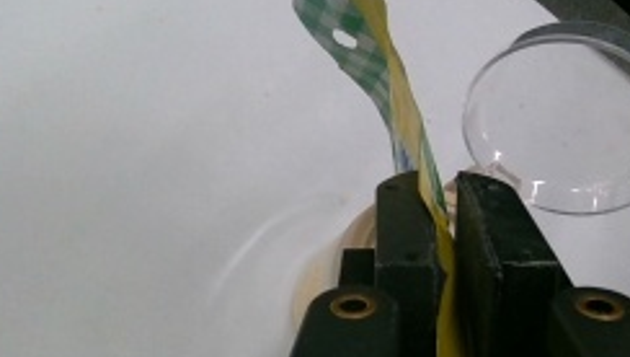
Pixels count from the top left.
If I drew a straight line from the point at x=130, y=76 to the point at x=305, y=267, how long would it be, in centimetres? Just about 14.2 centimetres.
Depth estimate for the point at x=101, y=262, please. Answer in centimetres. It's 28.6 centimetres away.
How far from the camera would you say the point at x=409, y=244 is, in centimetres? Around 8.7 centimetres.
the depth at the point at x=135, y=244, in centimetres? It's roughly 29.3 centimetres from the lens.
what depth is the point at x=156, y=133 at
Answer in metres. That's 0.317 metres.
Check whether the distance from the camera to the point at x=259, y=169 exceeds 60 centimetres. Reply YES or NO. NO
